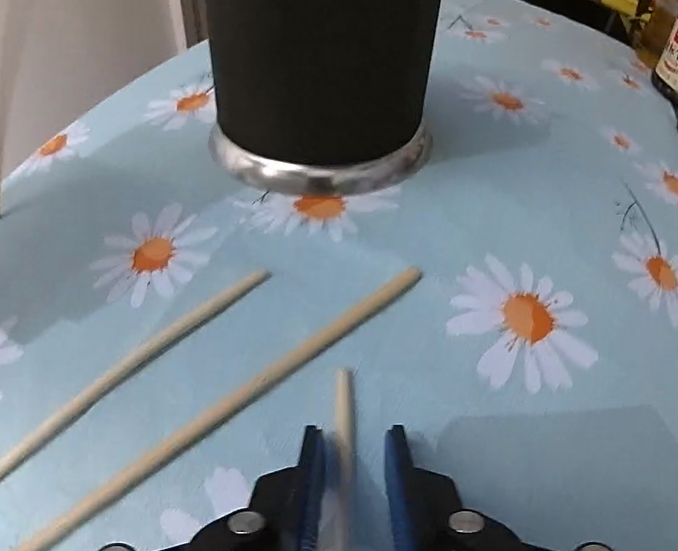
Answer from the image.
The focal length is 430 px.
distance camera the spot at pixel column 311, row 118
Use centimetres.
It's 18 centimetres away.
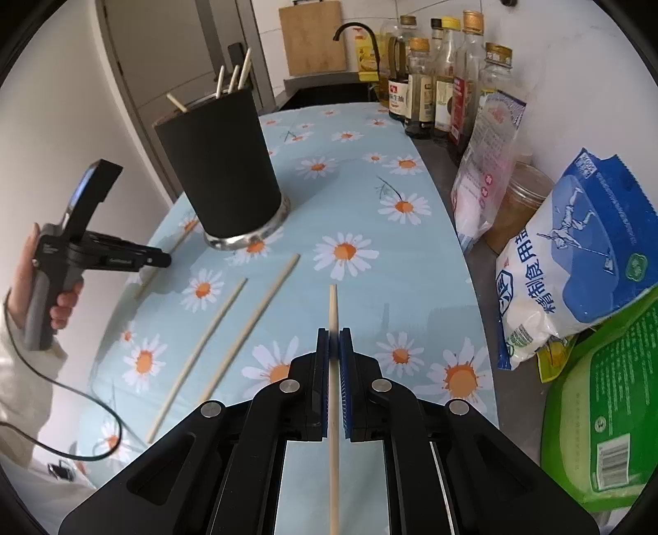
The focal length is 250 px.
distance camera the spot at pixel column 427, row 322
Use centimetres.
It's 19 centimetres away.
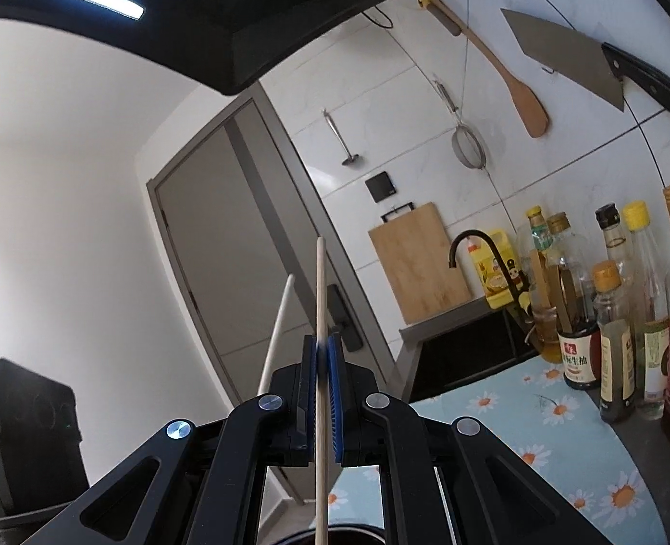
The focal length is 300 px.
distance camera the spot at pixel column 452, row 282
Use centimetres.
It's 96 centimetres away.
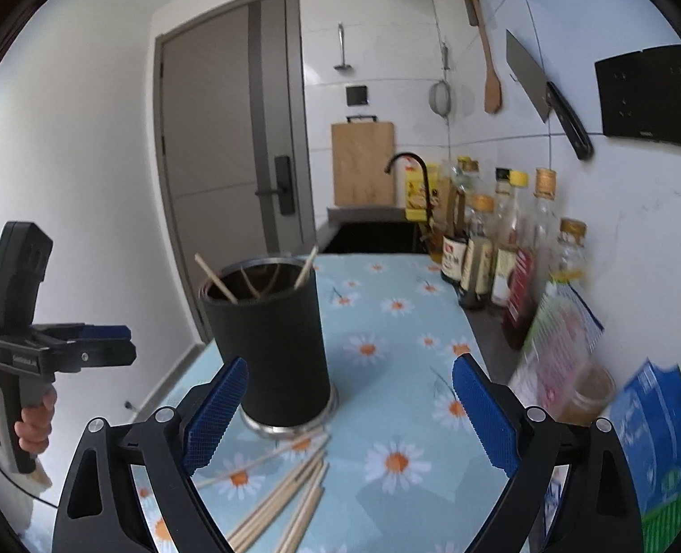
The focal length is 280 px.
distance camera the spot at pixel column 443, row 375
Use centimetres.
It's 32 centimetres away.
